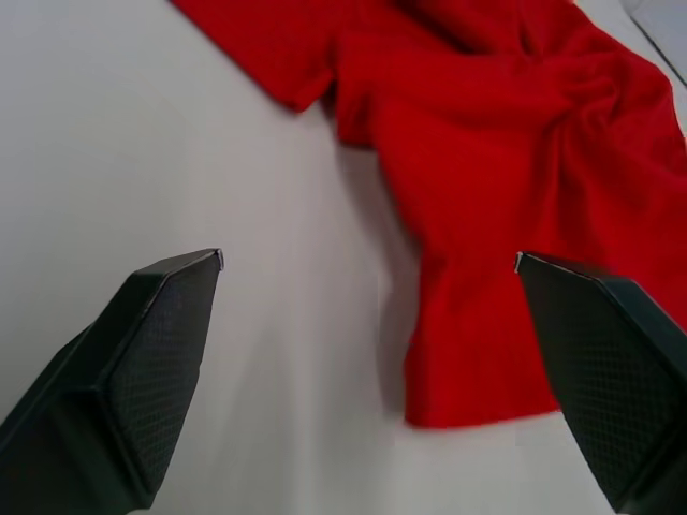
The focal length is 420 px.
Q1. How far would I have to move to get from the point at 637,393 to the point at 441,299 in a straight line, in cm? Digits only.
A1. 9.4

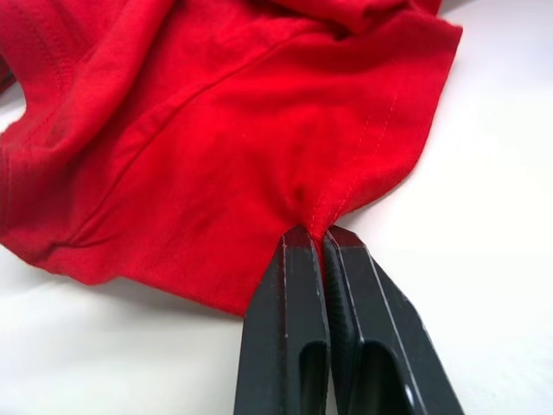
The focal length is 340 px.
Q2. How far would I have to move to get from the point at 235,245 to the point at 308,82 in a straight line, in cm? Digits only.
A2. 6.4

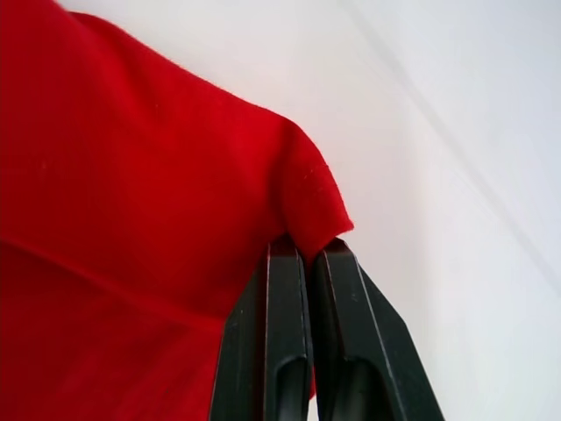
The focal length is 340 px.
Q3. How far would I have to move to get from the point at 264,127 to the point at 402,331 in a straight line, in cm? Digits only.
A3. 6.4

